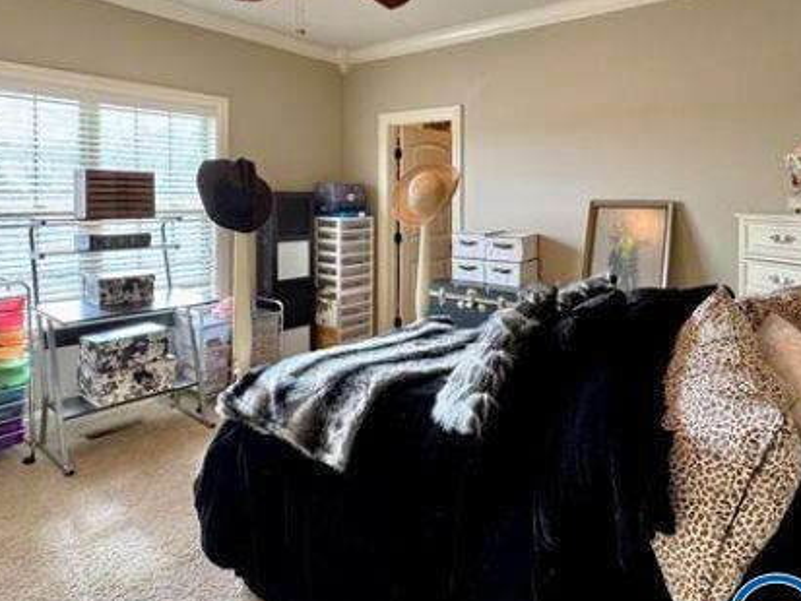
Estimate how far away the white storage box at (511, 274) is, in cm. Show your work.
Endpoints: (483, 276), (538, 273)
Physical span ≈ 37.4 cm
Apparent span = √((538 - 483)² + (276 - 273)²) = 55 px
Focal length ≈ 570 px
Distance = focal length × physical span / apparent span = 570 × 37.4 / 55 = 387.6 cm
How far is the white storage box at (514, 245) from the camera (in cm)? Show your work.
Endpoints: (484, 246), (539, 248)
Physical span ≈ 37.4 cm
Apparent span = √((539 - 484)² + (248 - 246)²) = 55 px
Distance = focal length × physical span / apparent span = 570 × 37.4 / 55 = 387.6 cm
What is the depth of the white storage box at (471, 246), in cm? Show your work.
Endpoints: (451, 246), (486, 246)
Physical span ≈ 24.9 cm
Apparent span = 486 - 451 = 35 px
Distance = focal length × physical span / apparent span = 570 × 24.9 / 35 = 405.5 cm
